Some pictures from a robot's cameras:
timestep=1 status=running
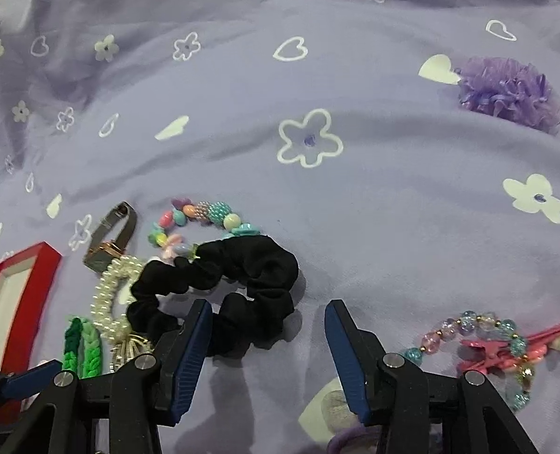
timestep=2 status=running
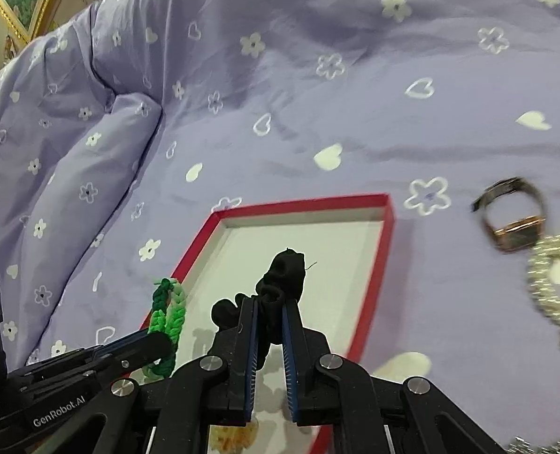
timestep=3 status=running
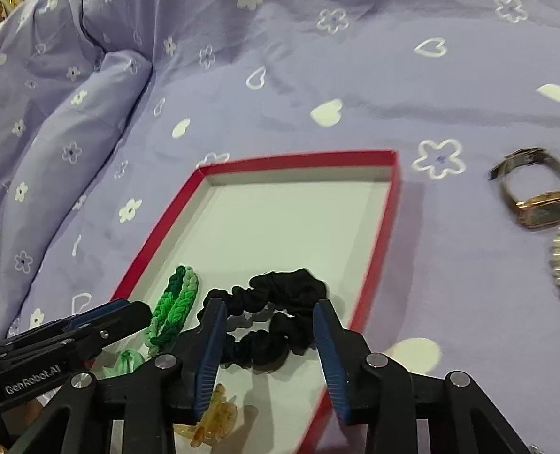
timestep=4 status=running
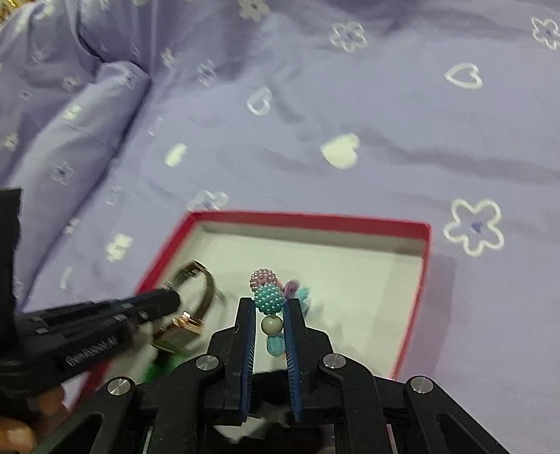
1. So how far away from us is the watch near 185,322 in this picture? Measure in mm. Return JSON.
{"estimate_mm": 173}
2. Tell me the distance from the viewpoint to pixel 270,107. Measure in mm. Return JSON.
{"estimate_mm": 323}
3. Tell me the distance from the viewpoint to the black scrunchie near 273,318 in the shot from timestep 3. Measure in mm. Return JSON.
{"estimate_mm": 160}
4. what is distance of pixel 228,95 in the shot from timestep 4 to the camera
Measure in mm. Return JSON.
{"estimate_mm": 379}
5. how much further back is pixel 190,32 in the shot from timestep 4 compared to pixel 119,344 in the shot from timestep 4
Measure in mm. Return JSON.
{"estimate_mm": 264}
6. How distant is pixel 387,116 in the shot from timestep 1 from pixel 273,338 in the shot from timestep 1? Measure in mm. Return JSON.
{"estimate_mm": 143}
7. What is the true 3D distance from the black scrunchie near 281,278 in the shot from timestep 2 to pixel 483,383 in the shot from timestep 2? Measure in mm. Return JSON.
{"estimate_mm": 135}
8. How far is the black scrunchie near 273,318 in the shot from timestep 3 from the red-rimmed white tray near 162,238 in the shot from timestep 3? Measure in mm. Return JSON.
{"estimate_mm": 164}
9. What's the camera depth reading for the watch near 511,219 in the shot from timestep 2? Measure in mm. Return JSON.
{"estimate_mm": 167}
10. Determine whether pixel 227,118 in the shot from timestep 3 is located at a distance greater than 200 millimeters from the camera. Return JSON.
{"estimate": true}
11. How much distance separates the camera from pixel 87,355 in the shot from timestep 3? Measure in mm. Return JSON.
{"estimate_mm": 118}
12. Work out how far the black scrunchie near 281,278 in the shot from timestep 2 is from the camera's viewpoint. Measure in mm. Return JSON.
{"estimate_mm": 126}
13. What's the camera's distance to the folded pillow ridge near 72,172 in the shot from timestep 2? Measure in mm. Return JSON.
{"estimate_mm": 519}
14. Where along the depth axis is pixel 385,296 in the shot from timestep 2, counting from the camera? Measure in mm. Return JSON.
{"estimate_mm": 194}
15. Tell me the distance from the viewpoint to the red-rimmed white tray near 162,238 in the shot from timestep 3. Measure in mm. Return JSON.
{"estimate_mm": 271}
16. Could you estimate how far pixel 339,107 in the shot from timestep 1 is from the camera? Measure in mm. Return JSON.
{"estimate_mm": 177}
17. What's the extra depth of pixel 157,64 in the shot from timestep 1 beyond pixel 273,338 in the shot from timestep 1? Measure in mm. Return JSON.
{"estimate_mm": 193}
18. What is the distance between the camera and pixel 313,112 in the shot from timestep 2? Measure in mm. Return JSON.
{"estimate_mm": 373}
